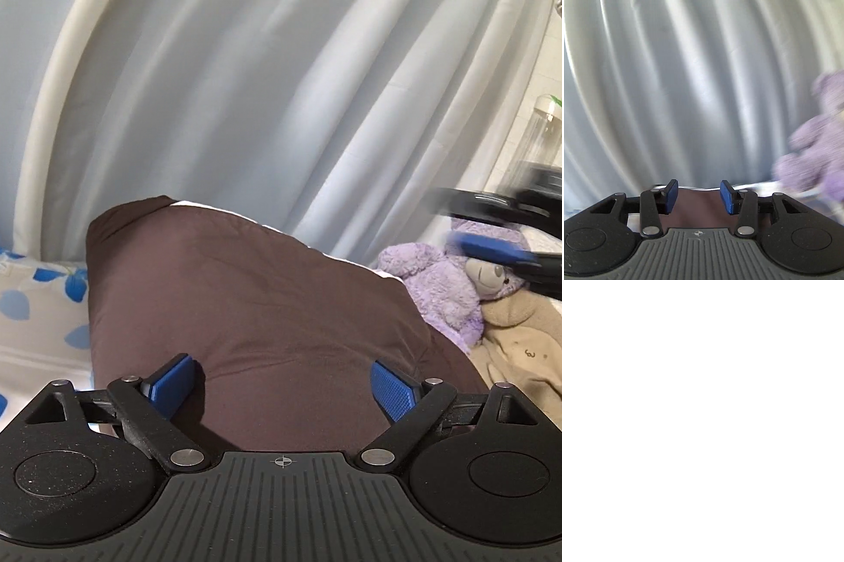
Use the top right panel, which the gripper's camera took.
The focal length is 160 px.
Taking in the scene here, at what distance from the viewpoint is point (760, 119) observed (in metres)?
0.47

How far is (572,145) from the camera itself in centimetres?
46.8

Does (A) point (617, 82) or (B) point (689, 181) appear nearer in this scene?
(A) point (617, 82)

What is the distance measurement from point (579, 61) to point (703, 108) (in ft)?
1.41

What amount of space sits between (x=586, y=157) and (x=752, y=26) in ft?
2.35

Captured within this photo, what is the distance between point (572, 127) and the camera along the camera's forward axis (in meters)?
0.44

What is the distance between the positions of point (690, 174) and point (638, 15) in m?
0.55

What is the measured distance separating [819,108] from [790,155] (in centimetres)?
25.6

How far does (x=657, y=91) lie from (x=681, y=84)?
0.231ft

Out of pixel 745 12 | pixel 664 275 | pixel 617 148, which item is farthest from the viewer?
pixel 617 148

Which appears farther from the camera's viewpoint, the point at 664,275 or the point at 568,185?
the point at 568,185

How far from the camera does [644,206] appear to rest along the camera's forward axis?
0.07m

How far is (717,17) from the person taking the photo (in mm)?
350

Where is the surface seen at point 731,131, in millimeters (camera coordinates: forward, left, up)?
(493, -86, 25)

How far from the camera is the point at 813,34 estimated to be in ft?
1.13

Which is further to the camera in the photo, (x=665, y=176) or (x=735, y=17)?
(x=665, y=176)

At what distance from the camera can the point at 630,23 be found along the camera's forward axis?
34.0 cm

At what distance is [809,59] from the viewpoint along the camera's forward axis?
381 mm

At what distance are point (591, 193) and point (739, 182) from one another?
663 mm

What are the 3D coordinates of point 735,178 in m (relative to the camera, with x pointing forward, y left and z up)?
(0.569, -0.116, -0.142)

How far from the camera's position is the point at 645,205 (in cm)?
7.2

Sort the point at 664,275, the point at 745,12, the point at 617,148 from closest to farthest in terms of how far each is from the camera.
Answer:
the point at 664,275
the point at 745,12
the point at 617,148

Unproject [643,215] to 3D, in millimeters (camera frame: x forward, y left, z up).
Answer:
(64, 28, -34)
